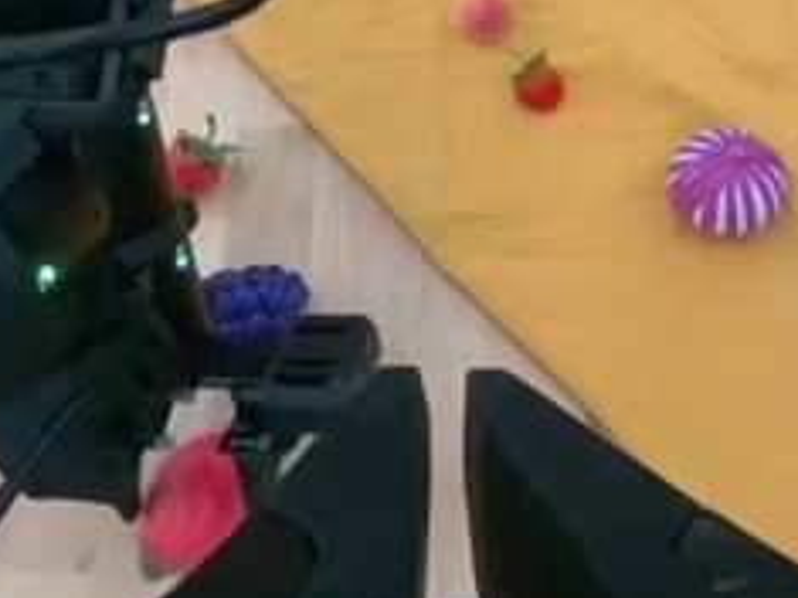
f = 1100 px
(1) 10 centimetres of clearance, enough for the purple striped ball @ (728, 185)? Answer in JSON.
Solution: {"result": true}
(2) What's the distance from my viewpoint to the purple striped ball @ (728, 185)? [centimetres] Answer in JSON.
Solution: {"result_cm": 51.8}
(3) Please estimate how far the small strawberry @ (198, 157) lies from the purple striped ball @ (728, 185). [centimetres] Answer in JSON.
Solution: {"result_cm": 27.5}
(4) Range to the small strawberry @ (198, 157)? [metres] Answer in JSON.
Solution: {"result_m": 0.602}
